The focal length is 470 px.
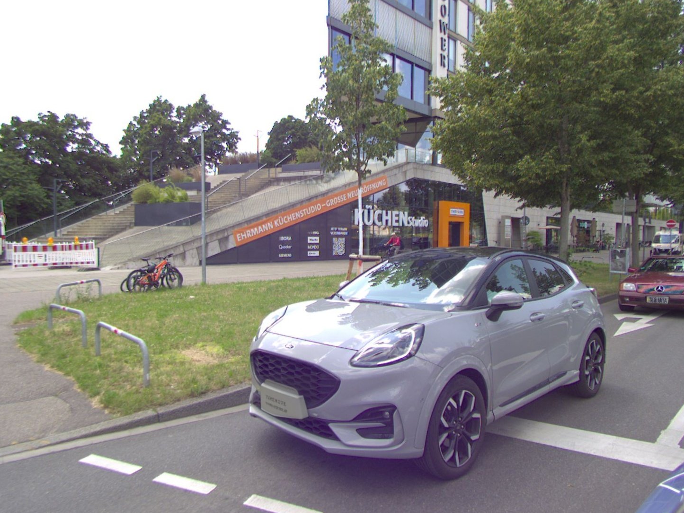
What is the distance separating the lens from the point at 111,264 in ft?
63.5

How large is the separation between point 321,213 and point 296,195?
194 centimetres

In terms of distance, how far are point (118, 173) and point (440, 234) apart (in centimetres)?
3291

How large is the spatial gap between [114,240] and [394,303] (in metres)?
22.7

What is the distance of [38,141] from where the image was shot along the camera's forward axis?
3810 centimetres

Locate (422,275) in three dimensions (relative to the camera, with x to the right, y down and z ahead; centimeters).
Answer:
(91, 21, 552)

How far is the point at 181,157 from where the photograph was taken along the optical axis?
47.2m

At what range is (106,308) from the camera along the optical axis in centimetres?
905

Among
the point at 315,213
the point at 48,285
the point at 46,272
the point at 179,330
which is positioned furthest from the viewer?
the point at 315,213

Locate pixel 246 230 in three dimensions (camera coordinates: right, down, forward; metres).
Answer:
(-4.79, -1.25, 23.21)

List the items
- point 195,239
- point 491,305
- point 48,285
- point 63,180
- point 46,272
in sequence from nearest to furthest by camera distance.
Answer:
point 491,305, point 48,285, point 46,272, point 195,239, point 63,180

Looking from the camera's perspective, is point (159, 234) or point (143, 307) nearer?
point (143, 307)

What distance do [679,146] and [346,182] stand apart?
51.1 ft

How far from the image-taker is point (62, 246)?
19117 mm

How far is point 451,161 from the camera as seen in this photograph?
16779 mm

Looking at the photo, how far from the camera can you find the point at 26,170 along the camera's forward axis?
3727cm

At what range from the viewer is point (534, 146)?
15995 mm

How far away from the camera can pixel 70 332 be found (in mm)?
6853

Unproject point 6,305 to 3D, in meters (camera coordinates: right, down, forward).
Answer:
(-7.38, 1.04, 9.70)

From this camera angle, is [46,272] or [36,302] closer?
[36,302]

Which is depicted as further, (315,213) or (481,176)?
(315,213)

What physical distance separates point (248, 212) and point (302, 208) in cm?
295

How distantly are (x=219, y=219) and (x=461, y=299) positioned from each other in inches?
857
